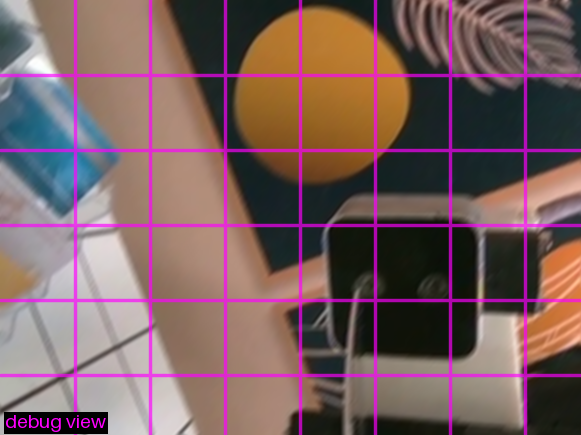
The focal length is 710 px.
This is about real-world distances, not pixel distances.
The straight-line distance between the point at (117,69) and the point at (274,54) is 0.166m.
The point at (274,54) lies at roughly 0.751m from the camera.
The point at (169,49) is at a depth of 0.766m.
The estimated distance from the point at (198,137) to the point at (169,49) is 0.096m.
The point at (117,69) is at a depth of 0.773m.
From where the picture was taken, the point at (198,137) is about 0.762m away.
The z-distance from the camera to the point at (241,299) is 0.756m.
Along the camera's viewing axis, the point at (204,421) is 0.760m out.
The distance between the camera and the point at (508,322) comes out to 0.189m.
